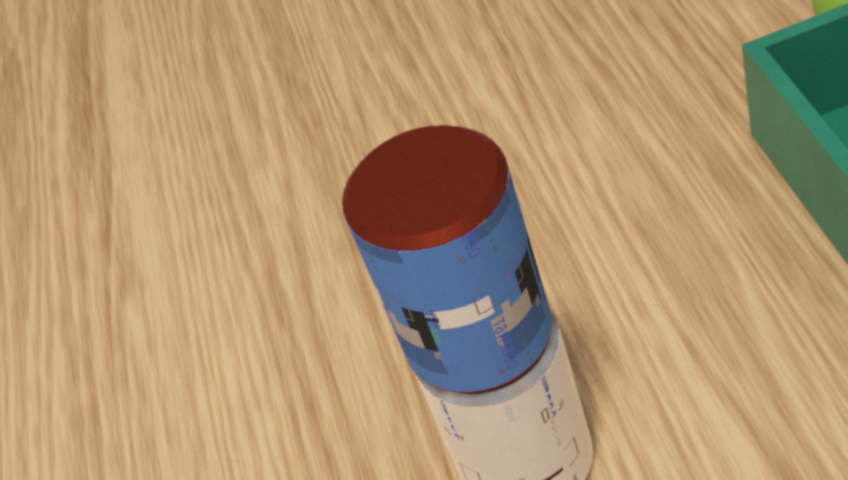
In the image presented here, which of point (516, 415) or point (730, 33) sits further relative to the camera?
point (730, 33)

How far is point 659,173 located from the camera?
2.722ft

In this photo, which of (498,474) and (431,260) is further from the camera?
(498,474)

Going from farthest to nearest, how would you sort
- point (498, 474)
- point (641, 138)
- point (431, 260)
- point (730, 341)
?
1. point (641, 138)
2. point (730, 341)
3. point (498, 474)
4. point (431, 260)

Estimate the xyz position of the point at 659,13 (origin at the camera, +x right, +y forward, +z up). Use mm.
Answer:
(170, 936, 163)

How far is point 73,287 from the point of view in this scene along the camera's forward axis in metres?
0.90

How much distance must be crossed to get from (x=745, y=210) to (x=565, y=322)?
0.434 feet

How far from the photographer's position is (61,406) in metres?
0.83

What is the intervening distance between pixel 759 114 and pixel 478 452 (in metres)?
0.30

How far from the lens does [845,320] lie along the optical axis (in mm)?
719

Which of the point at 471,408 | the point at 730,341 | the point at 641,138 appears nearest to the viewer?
the point at 471,408

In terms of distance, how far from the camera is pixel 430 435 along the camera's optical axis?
738mm

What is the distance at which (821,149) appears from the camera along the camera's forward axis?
0.71 meters

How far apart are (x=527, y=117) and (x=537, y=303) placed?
322 millimetres

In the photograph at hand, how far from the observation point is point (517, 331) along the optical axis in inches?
23.16

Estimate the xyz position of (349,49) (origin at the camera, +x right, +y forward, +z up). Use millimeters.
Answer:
(-57, 1001, 147)

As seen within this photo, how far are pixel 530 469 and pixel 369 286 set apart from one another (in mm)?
215

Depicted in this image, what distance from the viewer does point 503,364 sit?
59.6 centimetres

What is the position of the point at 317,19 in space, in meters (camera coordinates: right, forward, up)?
(-0.085, 1.039, 0.176)

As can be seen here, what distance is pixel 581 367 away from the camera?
0.74m

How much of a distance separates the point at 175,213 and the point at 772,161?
1.349 ft

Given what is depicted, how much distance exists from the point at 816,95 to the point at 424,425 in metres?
0.32
